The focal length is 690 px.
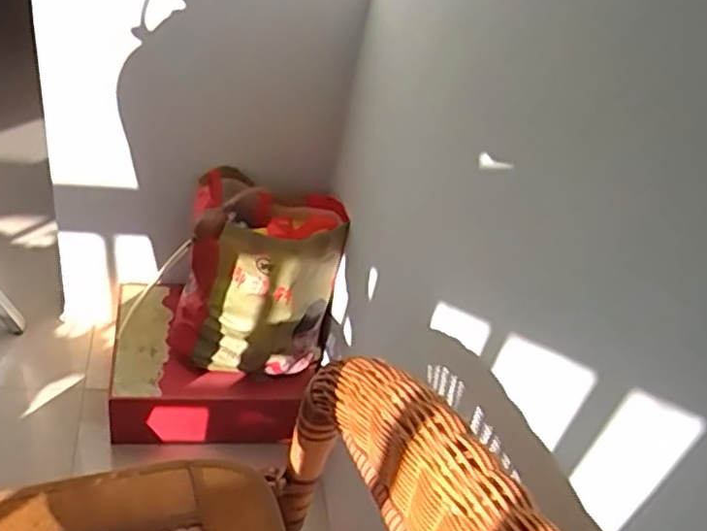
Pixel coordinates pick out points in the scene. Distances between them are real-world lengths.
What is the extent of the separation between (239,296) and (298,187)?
221 millimetres

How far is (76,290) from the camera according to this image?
126.6 centimetres

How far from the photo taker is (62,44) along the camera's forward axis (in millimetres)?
984

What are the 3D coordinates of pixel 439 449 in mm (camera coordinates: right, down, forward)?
(54, 119, 455)

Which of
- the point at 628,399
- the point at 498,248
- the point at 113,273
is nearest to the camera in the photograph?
the point at 628,399

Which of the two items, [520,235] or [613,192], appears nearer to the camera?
[613,192]

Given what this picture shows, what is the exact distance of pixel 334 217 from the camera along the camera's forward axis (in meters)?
1.131

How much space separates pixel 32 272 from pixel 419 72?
3.414ft

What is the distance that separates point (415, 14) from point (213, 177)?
0.439 m

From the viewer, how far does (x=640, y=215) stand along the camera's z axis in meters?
0.661

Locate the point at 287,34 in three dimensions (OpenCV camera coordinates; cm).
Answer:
(-10.0, -34.6, 103.5)

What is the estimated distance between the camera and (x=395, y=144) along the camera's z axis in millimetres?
1014

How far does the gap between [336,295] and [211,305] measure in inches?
7.96

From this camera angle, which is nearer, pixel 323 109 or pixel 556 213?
pixel 556 213

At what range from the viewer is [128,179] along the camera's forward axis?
3.770 feet

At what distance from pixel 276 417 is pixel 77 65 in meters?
0.664

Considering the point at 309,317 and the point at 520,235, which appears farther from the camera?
the point at 309,317

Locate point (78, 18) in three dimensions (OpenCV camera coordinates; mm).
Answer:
(-401, -361, 968)

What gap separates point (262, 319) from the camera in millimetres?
1067

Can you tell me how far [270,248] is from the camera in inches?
39.60

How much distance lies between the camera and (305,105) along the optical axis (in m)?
1.097

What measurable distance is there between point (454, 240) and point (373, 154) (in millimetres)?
225

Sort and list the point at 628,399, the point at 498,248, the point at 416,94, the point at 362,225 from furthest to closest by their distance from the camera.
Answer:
1. the point at 362,225
2. the point at 416,94
3. the point at 498,248
4. the point at 628,399
